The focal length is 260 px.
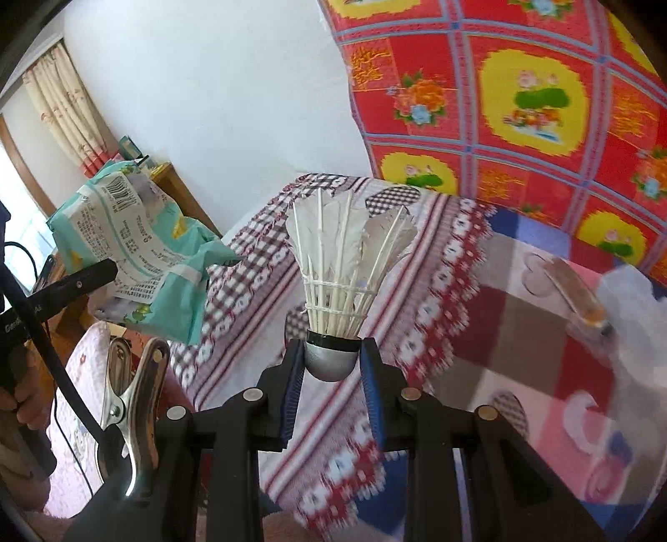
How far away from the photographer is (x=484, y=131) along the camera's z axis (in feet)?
0.706

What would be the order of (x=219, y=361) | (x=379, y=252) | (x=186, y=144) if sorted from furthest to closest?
1. (x=186, y=144)
2. (x=219, y=361)
3. (x=379, y=252)

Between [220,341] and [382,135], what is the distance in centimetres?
33.0

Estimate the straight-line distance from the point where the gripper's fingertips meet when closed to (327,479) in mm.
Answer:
112

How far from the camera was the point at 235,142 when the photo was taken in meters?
0.523

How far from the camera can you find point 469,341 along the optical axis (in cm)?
20.1

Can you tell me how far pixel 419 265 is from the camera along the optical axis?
26.4cm

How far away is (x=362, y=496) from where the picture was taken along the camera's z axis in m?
0.135

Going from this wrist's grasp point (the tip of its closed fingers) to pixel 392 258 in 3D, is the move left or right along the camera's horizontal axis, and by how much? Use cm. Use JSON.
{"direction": "right", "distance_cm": 2.4}

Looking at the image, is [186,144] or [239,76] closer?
[239,76]

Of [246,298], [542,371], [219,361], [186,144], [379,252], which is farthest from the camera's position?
[186,144]

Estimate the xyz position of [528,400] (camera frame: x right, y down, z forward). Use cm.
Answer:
(16.1, 10.0, 15.0)

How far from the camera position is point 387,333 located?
231mm

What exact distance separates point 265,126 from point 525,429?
22.98 inches

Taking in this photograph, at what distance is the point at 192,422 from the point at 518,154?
34.5 centimetres

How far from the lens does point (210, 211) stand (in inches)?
42.40

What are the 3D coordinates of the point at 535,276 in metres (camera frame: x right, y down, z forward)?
(0.210, -0.004, 0.209)

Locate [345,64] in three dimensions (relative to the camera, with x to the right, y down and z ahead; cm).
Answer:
(1.4, -26.6, 23.5)

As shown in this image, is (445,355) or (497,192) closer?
(445,355)

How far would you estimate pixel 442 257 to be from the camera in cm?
26.0

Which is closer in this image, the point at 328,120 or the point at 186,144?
the point at 328,120

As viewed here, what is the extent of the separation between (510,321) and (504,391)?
6.6cm

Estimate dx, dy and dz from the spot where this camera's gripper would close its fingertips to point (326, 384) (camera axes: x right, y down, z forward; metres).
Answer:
(-0.008, 0.056, 0.087)

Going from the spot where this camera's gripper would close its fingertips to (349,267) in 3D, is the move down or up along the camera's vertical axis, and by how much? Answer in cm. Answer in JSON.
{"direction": "up", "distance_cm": 4.2}

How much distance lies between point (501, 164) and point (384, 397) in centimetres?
29.4

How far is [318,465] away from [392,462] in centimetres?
5.5

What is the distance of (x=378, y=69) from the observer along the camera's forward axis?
219mm
